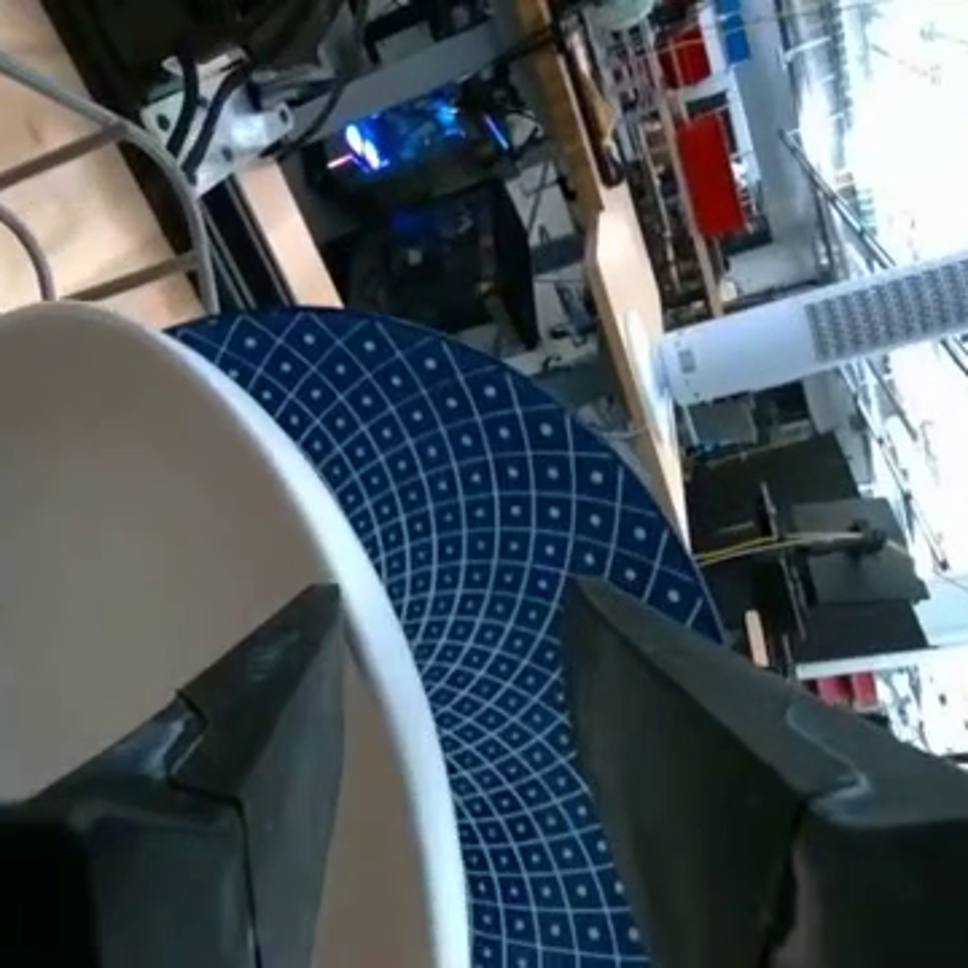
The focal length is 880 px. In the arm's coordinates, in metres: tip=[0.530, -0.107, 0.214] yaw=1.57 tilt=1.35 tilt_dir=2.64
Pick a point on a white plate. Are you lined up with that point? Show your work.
White plate: pixel (100, 469)
Spot straight below the gripper: (375, 639)
Offset right in the image ≈ 0.009 m, after correcting for the viewing angle (in raw pixels, the point is left of the landing spot)
Offset up in the image ≈ 0.055 m
Image right, in the arm's axes = (cos(yaw), sin(yaw)) = (cos(1.57), sin(1.57)) = (0.001, 1.000)
Image up, in the arm's axes = (-sin(yaw), cos(yaw)) = (-1.000, 0.001)
Move = offset right * image right + offset up * image up = 0.009 * (0.001, 1.000) + 0.055 * (-1.000, 0.001) = (-0.055, 0.009) m
Target = tip + move = (0.530, -0.107) + (-0.055, 0.009) = (0.475, -0.098) m
Distance to move = sqrt((-0.055)^2 + 0.009^2) = 0.056 m
Lined up (within 0.02 m)? 0.056 >= 0.02, so no
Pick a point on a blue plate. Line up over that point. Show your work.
Blue plate: pixel (501, 506)
Spot straight below the gripper: (375, 639)
Offset right in the image ≈ 0.071 m
Offset up in the image ≈ 0.068 m
Image right, in the arm's axes = (cos(yaw), sin(yaw)) = (cos(1.57), sin(1.57)) = (0.001, 1.000)
Image up, in the arm's axes = (-sin(yaw), cos(yaw)) = (-1.000, 0.001)
Move = offset right * image right + offset up * image up = 0.071 * (0.001, 1.000) + 0.068 * (-1.000, 0.001) = (-0.068, 0.071) m
Target = tip + move = (0.530, -0.107) + (-0.068, 0.071) = (0.462, -0.036) m
Distance to move = sqrt((-0.068)^2 + 0.071^2) = 0.098 m
Lined up to begin with (within 0.02 m)? 0.098 >= 0.02, so no
